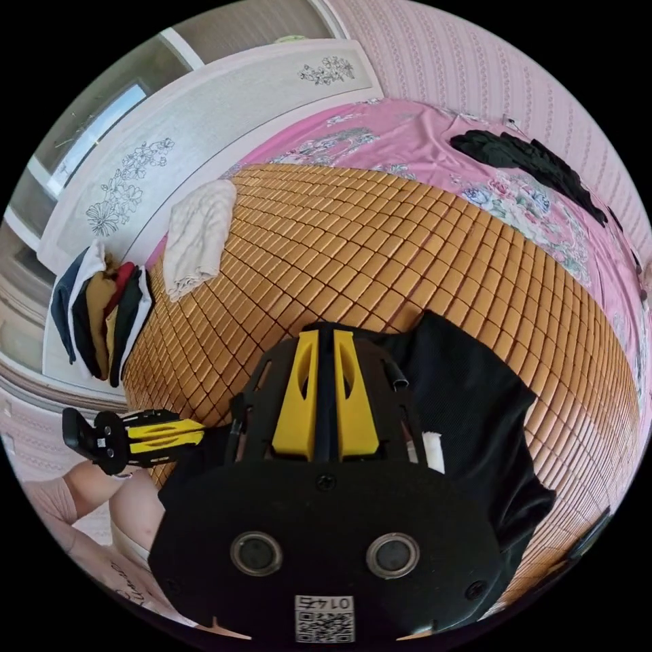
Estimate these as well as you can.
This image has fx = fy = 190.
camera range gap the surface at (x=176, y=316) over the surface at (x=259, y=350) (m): 0.079
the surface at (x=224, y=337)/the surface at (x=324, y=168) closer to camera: surface at (x=224, y=337)
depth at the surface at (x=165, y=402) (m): 0.245
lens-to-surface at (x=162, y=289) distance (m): 0.357
